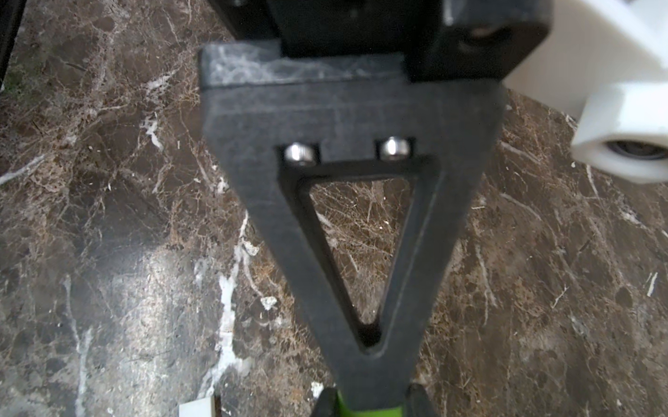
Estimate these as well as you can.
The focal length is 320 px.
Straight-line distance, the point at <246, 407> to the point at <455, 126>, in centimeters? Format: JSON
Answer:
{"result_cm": 21}
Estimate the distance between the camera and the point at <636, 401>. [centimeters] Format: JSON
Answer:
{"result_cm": 21}
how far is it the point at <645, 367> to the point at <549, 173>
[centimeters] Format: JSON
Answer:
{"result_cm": 17}
